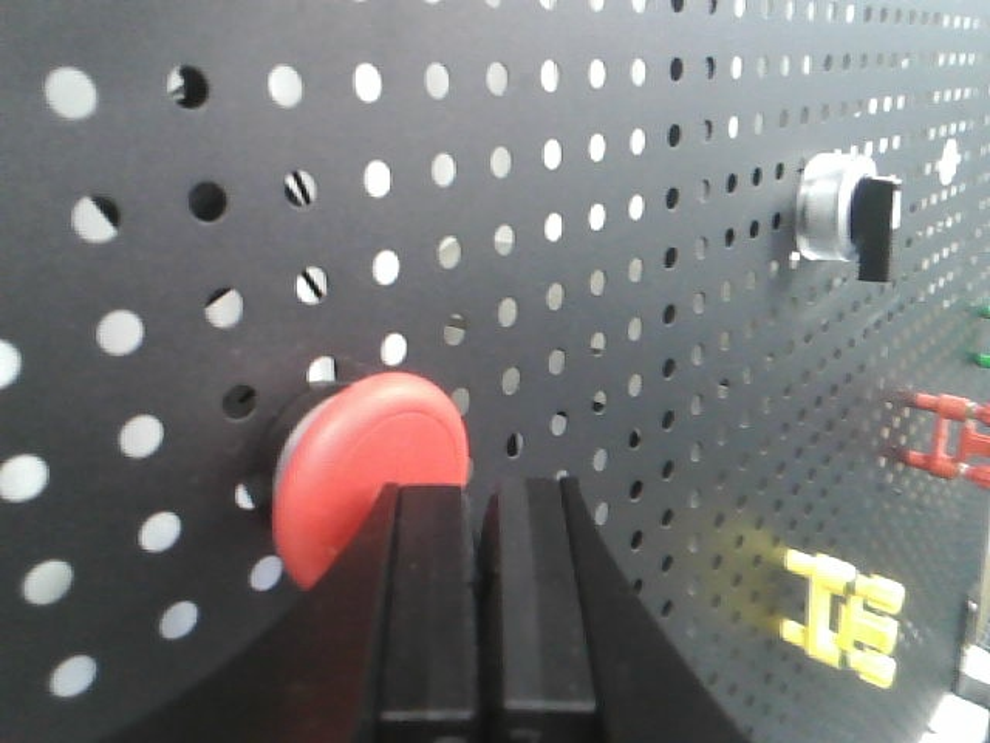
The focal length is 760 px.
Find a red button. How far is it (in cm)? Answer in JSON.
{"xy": [367, 465], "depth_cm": 12.4}
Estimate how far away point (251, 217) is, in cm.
12.6
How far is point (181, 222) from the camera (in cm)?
11.8
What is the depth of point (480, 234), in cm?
16.0
